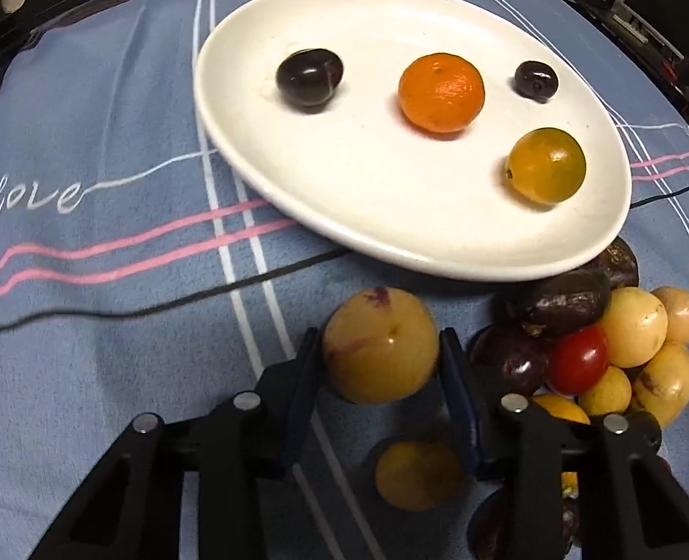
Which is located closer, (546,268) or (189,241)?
(546,268)

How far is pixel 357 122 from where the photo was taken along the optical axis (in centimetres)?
16.6

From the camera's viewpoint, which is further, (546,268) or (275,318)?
(275,318)

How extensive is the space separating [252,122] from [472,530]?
0.653 ft

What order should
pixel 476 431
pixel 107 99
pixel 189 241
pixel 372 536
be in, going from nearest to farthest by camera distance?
pixel 476 431, pixel 372 536, pixel 189 241, pixel 107 99

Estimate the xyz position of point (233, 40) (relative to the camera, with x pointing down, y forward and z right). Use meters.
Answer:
(-0.131, 0.154, -0.066)

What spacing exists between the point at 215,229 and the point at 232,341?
0.048m

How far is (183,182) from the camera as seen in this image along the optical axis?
149mm

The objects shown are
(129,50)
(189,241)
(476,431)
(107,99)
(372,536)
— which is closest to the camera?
(476,431)

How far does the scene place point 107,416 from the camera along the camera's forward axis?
103 millimetres

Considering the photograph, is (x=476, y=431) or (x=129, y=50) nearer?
(x=476, y=431)

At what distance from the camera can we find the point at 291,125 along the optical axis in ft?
0.520

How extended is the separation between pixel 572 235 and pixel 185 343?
0.173 meters

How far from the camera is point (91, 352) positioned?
0.362 feet

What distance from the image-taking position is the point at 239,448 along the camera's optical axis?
2.66 inches

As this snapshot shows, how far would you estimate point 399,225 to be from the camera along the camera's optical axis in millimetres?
139

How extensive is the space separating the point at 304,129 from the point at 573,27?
0.395 m

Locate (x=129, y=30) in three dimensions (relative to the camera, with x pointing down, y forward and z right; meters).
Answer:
(-0.199, 0.194, -0.189)

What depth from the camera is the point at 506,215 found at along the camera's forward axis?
0.504 feet

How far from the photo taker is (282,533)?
0.325 ft

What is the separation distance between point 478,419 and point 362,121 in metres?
0.150

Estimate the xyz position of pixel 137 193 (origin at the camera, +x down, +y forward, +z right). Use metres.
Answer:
(-0.039, 0.144, -0.102)

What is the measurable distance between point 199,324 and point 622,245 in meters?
0.207
